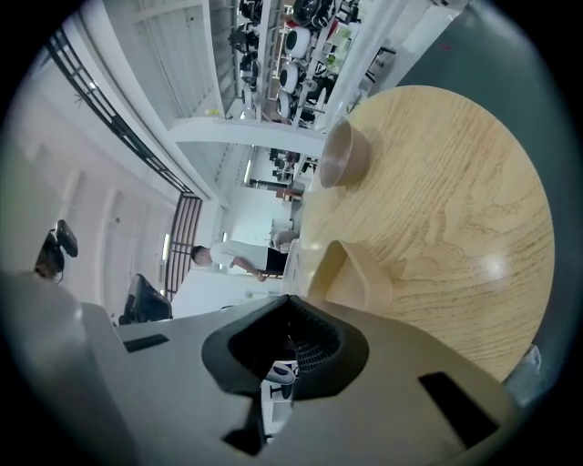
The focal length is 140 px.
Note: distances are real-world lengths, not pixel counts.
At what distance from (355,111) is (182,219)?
15.657ft

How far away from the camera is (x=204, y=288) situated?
6.395 ft

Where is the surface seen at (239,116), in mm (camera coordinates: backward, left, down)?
(-1425, 677, -1494)

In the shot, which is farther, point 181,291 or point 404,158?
point 181,291

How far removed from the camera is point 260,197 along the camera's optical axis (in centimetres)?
512.9

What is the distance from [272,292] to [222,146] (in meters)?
4.344

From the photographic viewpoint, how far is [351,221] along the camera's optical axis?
0.737 feet

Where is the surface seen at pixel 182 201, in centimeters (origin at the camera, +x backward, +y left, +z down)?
(-360.4, 338.4, -90.3)

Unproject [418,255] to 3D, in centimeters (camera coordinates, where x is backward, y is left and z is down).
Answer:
(-10.1, -11.9, 2.3)

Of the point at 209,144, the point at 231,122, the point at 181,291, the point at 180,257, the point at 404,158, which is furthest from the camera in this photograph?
the point at 180,257

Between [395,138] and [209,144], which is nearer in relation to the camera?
[395,138]

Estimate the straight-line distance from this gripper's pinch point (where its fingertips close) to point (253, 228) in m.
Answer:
4.959

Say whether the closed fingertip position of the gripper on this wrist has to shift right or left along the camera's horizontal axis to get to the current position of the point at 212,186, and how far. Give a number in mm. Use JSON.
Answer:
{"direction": "left", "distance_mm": 1998}

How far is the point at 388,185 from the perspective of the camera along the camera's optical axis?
0.145 metres

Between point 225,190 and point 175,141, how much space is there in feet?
11.082

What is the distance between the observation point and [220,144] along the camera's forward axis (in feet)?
11.352

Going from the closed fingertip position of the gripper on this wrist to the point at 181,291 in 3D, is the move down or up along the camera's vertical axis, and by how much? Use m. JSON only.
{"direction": "down", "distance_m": 0.974}

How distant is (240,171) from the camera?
6.119m

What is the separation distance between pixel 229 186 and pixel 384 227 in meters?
5.665

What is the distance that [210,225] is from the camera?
3.587 m

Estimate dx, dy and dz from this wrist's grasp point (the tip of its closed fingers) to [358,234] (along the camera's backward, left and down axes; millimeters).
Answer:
(-95, -111, -47)

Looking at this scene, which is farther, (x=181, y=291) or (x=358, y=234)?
(x=181, y=291)

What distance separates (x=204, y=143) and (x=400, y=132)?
149.94 inches

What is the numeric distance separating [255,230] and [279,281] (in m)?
2.984

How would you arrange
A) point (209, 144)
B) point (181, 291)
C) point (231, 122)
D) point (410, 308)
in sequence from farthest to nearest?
point (209, 144) → point (181, 291) → point (231, 122) → point (410, 308)

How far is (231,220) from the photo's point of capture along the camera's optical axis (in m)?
4.793

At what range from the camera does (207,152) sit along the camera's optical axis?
285.1cm
